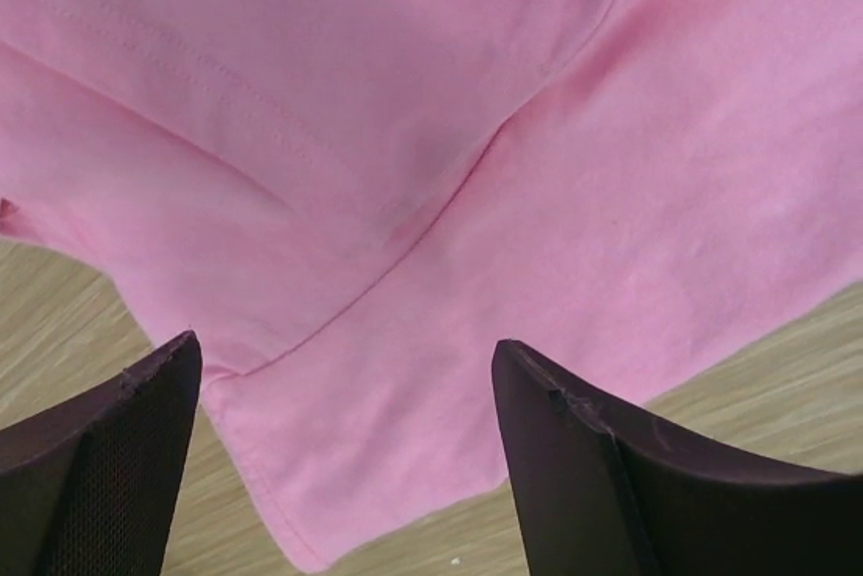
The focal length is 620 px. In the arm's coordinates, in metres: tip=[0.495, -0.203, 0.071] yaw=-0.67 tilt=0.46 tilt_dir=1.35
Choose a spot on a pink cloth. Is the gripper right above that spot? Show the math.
Pink cloth: pixel (361, 138)
Where the gripper would land: (386, 257)
Error right in the picture ≈ -0.008 m
Error up in the picture ≈ 0.039 m
Picture right, in the arm's axes = (cos(yaw), sin(yaw)) = (cos(-0.67), sin(-0.67)) = (0.784, -0.621)
Picture up, in the arm's axes = (-sin(yaw), cos(yaw)) = (0.621, 0.784)
Move = error right × picture right + error up × picture up = -0.008 × (0.784, -0.621) + 0.039 × (0.621, 0.784) = (0.018, 0.036) m
Goal = tip + move = (0.495, -0.203) + (0.018, 0.036) = (0.513, -0.167) m
Distance to move = √(0.018² + 0.036²) = 0.040 m
Lined up (within 0.02 m)? 0.040 ≥ 0.02, so no
